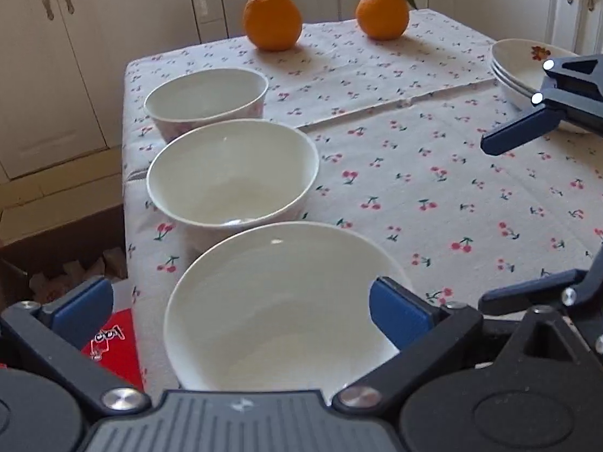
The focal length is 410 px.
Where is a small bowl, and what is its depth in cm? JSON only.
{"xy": [202, 98], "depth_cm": 38.5}
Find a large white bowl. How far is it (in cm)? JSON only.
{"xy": [271, 311], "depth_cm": 20.8}
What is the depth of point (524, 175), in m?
0.28
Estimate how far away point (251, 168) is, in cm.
30.0
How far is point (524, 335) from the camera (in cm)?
6.9
